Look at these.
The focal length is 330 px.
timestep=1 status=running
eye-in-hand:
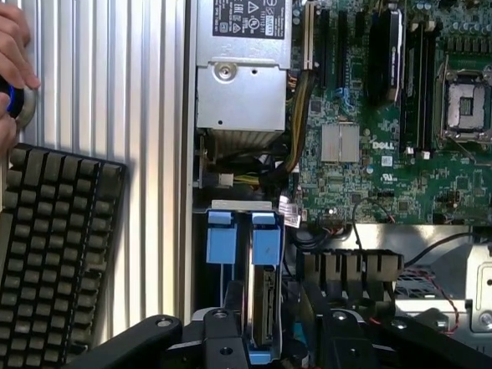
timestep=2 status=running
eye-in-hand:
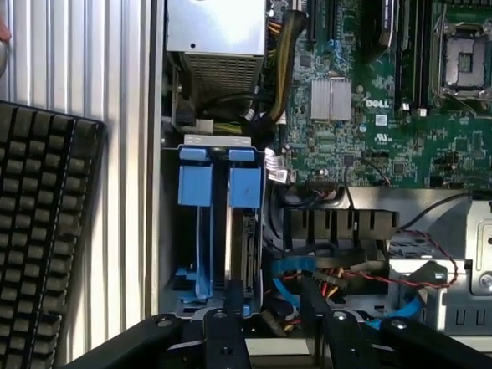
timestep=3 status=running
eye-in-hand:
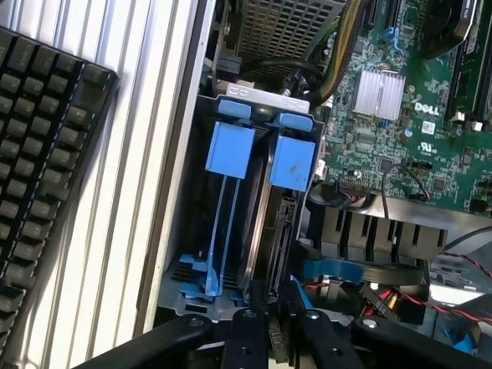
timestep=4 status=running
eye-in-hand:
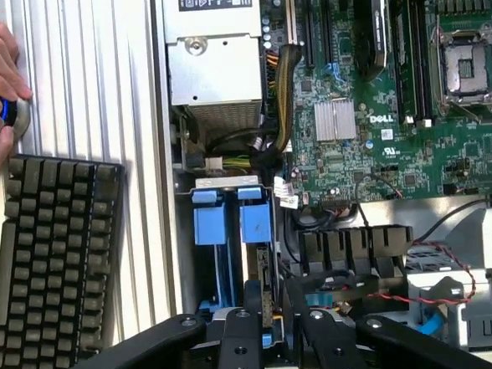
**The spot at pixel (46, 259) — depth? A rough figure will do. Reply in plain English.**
It's roughly 14 in from the lens.

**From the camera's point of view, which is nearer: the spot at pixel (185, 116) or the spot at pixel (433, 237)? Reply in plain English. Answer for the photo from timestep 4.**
It looks like the spot at pixel (185, 116) is nearer.

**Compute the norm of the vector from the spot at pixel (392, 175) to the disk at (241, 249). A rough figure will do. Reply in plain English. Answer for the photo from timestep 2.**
9 in

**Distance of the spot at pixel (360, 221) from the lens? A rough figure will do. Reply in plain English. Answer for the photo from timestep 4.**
It's 15 in away.

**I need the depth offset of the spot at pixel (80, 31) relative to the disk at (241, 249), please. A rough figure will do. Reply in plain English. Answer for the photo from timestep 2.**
About 6 in further away.

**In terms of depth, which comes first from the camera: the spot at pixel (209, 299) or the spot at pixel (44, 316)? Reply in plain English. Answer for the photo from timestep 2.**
The spot at pixel (209, 299) sits closer.

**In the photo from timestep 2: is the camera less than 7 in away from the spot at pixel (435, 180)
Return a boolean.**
false

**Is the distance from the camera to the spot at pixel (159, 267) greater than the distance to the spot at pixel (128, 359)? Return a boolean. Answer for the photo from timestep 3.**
true

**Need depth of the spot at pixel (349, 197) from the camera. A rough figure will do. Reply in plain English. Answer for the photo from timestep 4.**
The spot at pixel (349, 197) sits about 15 in away.

